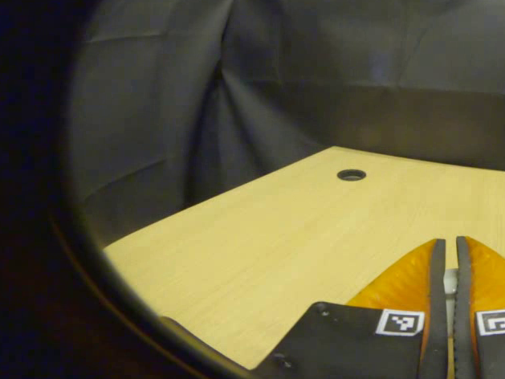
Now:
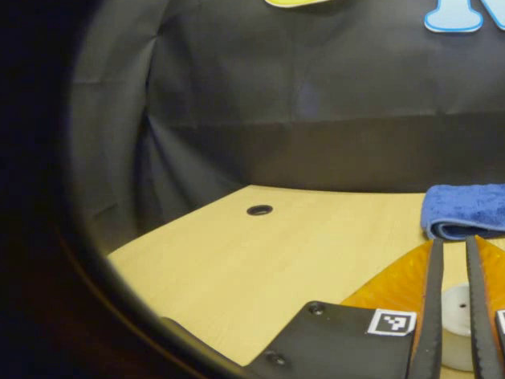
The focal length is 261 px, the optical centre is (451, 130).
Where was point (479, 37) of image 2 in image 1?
out of view
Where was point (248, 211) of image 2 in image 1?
[338, 175]
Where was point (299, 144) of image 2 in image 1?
[401, 111]
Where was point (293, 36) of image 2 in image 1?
[406, 3]
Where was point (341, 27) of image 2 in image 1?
[460, 0]
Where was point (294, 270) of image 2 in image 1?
[403, 241]
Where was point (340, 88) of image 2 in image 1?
[455, 61]
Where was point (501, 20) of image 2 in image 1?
out of view
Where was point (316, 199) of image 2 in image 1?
[411, 167]
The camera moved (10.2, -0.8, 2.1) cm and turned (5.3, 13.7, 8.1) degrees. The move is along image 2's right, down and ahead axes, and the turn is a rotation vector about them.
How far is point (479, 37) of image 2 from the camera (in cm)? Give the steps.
Match in image 1: out of view, so can't triangulate
Depth by eye ≈ 56.0 cm
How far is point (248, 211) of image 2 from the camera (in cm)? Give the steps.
Match in image 1: (338, 175)
Lens distortion: too large to triangulate
Depth by eye ≈ 40.8 cm
